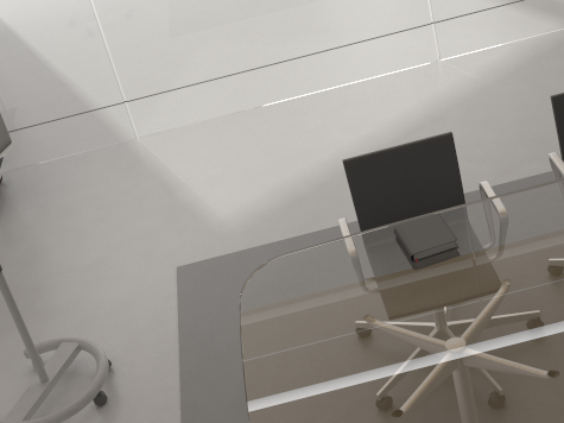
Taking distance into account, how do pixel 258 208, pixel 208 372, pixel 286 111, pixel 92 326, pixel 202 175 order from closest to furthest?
pixel 208 372 → pixel 92 326 → pixel 258 208 → pixel 202 175 → pixel 286 111

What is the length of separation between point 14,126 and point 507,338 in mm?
4014

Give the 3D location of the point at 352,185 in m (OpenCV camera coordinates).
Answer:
(0.26, -0.10, 3.92)

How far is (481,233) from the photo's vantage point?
3440mm

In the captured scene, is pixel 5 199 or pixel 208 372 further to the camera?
pixel 5 199

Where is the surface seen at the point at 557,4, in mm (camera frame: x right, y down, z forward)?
(1638, -1231, 6186)

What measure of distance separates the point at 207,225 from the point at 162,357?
99cm

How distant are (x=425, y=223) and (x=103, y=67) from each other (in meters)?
3.12

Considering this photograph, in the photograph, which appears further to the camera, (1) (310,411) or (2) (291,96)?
(2) (291,96)

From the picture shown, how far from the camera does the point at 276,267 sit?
11.6 ft

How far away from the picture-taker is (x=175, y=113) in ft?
20.6

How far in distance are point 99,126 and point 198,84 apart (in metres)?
0.65

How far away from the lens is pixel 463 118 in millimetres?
5628

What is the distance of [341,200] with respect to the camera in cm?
521

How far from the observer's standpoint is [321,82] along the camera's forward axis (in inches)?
247

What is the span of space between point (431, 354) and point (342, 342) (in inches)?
11.0

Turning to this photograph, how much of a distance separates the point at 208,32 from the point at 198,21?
85 mm

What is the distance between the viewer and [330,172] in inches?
215

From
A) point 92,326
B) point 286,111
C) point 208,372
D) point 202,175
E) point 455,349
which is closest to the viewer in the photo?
point 455,349

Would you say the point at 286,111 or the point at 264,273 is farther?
the point at 286,111

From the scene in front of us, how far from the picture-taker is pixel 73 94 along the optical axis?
6158 mm

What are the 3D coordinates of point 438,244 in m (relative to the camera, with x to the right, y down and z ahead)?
(0.50, 0.10, 3.39)

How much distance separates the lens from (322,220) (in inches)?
201
